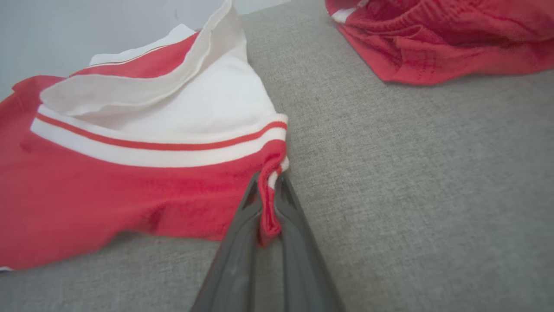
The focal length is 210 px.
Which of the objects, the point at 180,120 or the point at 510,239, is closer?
the point at 510,239

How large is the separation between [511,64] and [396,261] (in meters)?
0.123

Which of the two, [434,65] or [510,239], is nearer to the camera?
[510,239]

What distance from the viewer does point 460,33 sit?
0.103m

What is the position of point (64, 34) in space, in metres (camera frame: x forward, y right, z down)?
(0.400, -0.424, -0.242)

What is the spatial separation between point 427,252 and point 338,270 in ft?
0.108

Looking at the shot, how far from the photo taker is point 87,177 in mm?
114

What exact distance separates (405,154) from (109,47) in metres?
0.576

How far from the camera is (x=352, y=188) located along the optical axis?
93mm

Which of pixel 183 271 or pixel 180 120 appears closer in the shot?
pixel 183 271

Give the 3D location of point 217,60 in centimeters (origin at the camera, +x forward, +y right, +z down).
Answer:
(14.7, -4.1, -6.5)

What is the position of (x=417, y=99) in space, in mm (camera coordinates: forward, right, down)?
(113, 76, -30)

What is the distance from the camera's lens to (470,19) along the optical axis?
0.095 meters

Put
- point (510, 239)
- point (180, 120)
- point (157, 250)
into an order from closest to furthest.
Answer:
point (510, 239), point (157, 250), point (180, 120)

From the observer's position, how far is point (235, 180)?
0.101 meters

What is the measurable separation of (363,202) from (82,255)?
0.135 metres

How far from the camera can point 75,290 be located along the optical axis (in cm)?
9.1

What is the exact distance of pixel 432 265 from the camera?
74 mm

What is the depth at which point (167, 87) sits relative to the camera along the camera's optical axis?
5.52 inches

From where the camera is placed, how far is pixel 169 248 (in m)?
0.094

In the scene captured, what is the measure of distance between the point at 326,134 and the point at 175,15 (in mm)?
462

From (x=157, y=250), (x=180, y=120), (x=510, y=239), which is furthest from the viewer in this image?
(x=180, y=120)
